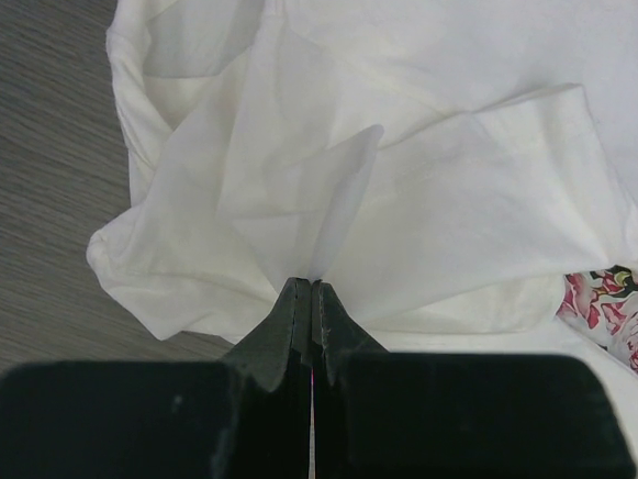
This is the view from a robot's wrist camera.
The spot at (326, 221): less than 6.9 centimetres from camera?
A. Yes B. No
B
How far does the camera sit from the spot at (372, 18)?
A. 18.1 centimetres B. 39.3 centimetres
A
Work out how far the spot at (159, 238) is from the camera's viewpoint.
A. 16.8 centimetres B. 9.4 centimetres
A
